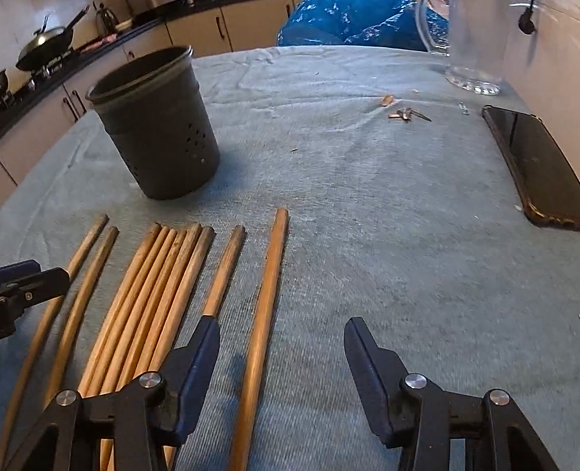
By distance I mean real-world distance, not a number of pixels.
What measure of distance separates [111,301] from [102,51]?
4.365 ft

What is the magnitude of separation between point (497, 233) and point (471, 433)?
144mm

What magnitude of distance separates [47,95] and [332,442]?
1.267 metres

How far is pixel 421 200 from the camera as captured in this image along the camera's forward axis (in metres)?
0.183

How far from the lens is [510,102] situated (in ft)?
0.876

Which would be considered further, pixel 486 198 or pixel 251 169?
pixel 251 169

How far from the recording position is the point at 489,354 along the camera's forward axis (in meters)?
0.115

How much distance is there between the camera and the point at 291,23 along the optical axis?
1.858ft

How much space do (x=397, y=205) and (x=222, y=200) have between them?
0.121 m

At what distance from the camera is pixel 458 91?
28.3 centimetres

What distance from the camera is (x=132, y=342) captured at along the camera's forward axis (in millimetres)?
138

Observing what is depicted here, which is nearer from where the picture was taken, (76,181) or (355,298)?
(355,298)

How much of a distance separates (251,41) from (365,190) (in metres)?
1.444

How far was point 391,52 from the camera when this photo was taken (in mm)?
377

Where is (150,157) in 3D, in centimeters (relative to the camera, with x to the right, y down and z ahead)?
(-9.6, -5.5, 18.5)

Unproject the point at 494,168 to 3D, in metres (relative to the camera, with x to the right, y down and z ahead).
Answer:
(0.167, -0.056, 0.196)

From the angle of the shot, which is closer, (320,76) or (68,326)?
(68,326)

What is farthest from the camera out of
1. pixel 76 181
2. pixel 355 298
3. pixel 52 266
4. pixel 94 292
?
pixel 76 181

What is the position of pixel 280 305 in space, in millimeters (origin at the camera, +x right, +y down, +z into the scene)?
(-5, 36, 151)

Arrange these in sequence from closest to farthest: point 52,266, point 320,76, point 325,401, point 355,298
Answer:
point 325,401, point 355,298, point 52,266, point 320,76

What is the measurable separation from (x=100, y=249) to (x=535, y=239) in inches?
12.28

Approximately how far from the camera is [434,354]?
0.122 meters

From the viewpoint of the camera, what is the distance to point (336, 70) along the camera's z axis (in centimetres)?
34.1
